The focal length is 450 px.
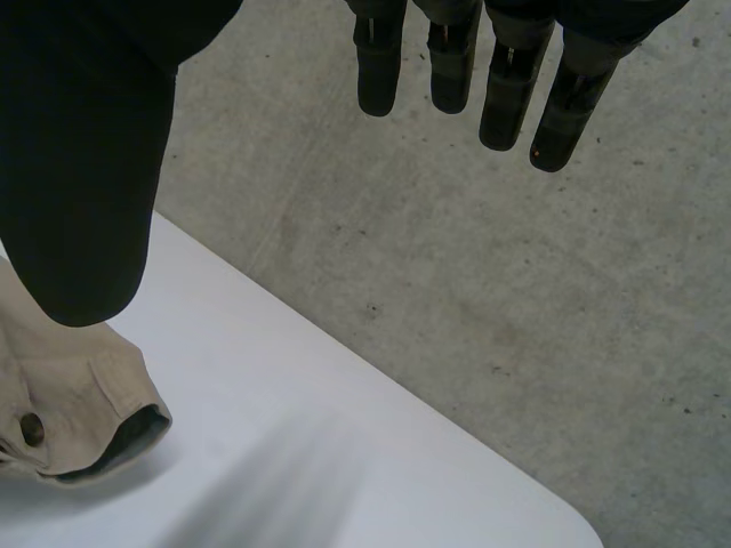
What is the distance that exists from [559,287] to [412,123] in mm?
311

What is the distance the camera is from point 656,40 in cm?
56.3

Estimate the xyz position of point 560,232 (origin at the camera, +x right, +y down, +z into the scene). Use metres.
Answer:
(0.273, -0.052, 0.618)

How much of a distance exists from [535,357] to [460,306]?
128 millimetres

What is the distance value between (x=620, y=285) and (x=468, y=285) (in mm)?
201

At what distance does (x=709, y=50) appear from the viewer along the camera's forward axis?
1.805ft

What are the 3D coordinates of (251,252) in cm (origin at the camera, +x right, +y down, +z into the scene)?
(-18.1, -2.9, 74.4)

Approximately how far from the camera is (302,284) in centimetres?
72.8

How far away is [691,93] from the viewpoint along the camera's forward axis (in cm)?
56.0

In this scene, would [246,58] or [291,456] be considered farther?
[246,58]

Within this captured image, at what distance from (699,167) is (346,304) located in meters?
0.511

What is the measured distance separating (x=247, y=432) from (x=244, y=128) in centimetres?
48.7

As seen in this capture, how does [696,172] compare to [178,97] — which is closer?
[696,172]

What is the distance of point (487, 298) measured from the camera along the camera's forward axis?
0.654m

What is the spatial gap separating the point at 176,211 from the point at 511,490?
0.678 meters

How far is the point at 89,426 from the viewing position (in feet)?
0.955

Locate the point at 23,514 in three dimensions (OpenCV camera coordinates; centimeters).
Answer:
(-20.4, 14.8, 27.0)

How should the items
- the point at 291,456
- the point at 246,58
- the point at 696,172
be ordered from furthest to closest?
1. the point at 246,58
2. the point at 696,172
3. the point at 291,456

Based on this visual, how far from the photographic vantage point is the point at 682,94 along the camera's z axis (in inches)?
22.13

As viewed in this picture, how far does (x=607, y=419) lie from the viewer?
2.071ft

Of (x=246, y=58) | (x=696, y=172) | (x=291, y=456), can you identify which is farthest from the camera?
(x=246, y=58)

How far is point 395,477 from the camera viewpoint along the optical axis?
49.5 centimetres
